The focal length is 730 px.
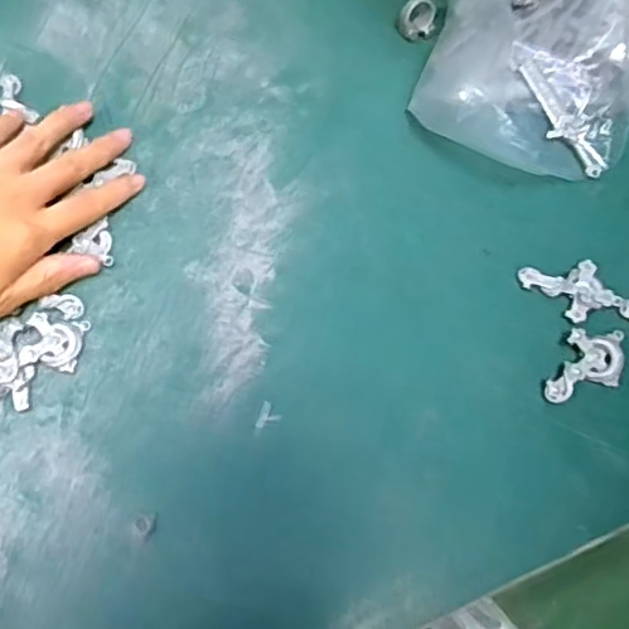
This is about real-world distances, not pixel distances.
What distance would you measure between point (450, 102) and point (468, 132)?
21mm

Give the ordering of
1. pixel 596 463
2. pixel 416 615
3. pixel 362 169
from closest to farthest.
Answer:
pixel 416 615 → pixel 596 463 → pixel 362 169

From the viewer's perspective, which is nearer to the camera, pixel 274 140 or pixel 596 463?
pixel 596 463

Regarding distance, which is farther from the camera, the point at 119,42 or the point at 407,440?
the point at 119,42

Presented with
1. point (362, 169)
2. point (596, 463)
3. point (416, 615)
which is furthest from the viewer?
point (362, 169)

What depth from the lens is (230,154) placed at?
16.14 inches

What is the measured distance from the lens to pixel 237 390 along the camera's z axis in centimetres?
36.2

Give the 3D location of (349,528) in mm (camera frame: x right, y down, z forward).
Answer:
(16, 98, 336)

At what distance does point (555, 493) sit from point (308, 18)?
306mm

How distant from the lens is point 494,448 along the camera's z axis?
0.35 meters

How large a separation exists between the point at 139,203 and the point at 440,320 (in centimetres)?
17.3

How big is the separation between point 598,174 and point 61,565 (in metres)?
0.35

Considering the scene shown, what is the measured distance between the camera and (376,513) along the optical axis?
0.34 meters

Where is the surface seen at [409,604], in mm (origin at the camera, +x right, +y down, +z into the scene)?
(42, 129, 329)

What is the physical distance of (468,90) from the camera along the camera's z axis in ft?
1.38

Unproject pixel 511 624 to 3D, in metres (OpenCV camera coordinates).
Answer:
(0.272, 0.432, 1.036)

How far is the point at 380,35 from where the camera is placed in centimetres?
44.6

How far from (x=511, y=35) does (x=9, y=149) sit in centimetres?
28.9

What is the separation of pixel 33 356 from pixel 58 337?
0.60 inches

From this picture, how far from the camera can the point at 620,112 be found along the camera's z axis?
0.42 metres

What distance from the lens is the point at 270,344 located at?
14.60 inches

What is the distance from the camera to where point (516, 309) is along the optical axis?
0.39 metres

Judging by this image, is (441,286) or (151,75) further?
(151,75)
